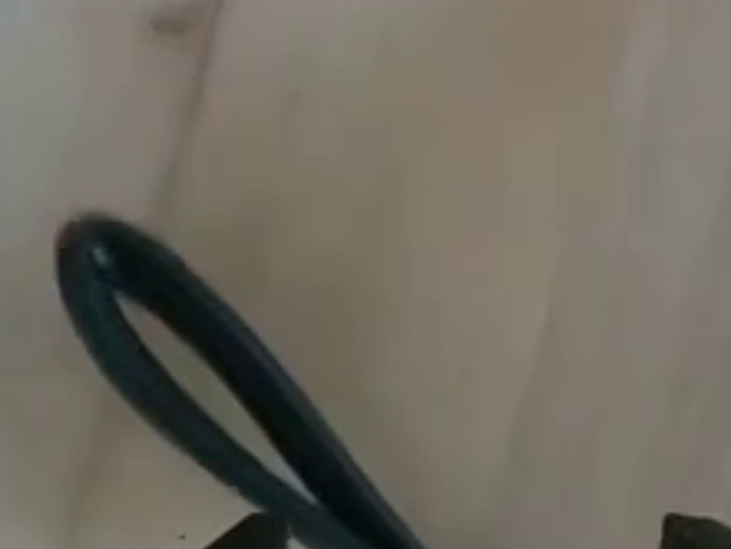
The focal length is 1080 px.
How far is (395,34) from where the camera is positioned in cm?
12.3

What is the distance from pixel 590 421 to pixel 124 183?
61mm

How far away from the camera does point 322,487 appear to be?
0.398 feet

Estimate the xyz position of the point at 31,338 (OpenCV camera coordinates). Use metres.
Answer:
(-0.038, 0.008, 0.124)

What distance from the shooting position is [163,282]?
0.394 feet

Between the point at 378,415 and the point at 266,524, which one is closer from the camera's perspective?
the point at 266,524

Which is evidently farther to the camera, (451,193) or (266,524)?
(451,193)

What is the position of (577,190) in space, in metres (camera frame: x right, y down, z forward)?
(0.025, -0.010, 0.126)

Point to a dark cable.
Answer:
(302, 461)

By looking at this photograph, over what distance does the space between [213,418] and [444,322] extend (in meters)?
0.029

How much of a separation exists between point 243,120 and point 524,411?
0.047 m

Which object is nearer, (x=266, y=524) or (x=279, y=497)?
(x=266, y=524)

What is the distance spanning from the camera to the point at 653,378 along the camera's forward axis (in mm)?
128

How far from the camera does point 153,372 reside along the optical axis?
121mm

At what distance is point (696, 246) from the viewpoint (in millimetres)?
127

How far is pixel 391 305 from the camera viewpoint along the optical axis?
12.6cm

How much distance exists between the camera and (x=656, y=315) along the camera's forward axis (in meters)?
0.128
